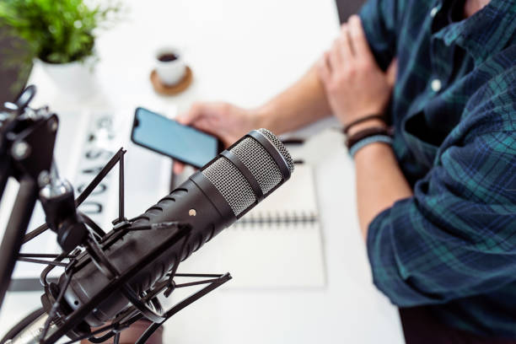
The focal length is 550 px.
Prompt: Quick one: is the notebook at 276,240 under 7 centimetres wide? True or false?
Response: false

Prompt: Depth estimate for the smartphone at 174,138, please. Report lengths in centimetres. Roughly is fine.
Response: roughly 89 centimetres

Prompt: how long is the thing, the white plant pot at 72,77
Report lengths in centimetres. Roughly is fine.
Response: roughly 11 centimetres

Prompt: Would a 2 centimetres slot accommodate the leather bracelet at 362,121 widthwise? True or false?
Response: true

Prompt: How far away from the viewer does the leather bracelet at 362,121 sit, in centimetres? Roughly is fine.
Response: roughly 93 centimetres

